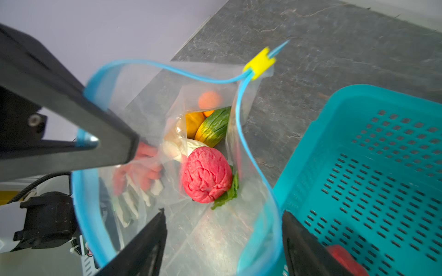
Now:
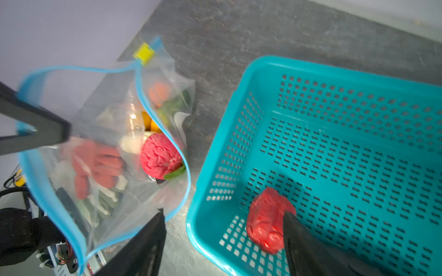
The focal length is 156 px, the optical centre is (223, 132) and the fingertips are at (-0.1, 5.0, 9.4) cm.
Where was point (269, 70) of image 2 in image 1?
[363, 102]
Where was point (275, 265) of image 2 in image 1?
out of view
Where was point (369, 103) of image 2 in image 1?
out of view
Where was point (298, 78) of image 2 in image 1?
[404, 118]
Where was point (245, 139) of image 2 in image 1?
[310, 176]
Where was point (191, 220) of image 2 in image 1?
[245, 264]
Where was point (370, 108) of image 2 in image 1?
out of view
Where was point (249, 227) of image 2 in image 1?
out of view
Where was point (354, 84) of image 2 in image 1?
out of view
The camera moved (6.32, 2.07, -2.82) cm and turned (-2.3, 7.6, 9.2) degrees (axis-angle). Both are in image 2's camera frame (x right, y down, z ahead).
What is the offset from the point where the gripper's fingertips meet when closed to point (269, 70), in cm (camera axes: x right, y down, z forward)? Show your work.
Match in image 1: (363, 102)
Lens distortion: small
Without the rotation = (363, 102) rotated by (2.3, -7.6, -9.2) degrees = (324, 80)
Parallax in x = 324 - 269 = 55 px
Pixels from centre = 324 - 223 = 101 px
Depth = (focal length * move right - pixels from centre * move ahead) / parallax = (156 * 6.32 - 101 * (-2.82)) / 55 = (985.92 - (-284.82)) / 55 = 1270.74 / 55 = 23.1 cm
Right of the camera: about 6.9 cm
Down from the camera: about -8.6 cm
Offset = (right, down, depth) - fingertips = (6.9, -8.6, 23.1) - (-0.1, 5.0, 9.4) = (7.0, -13.6, 13.7) cm
Between the fingers? no
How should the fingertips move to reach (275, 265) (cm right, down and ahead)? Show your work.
Match in image 1: out of view, so can't triangulate
Depth by eye: about 19.8 cm
Right of the camera: about 6.7 cm
Down from the camera: about 15.9 cm
Offset = (right, down, depth) - fingertips = (6.7, 15.9, 19.8) - (-0.1, 5.0, 9.4) = (6.8, 10.9, 10.4) cm
Between the fingers? no
